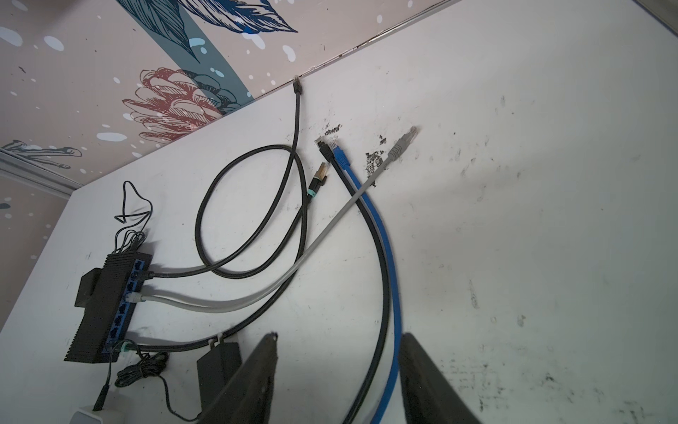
Prompt: how far r the fingers from the black plug at (325, 147)
Use m. Leave out the unit.
Response: 0.257

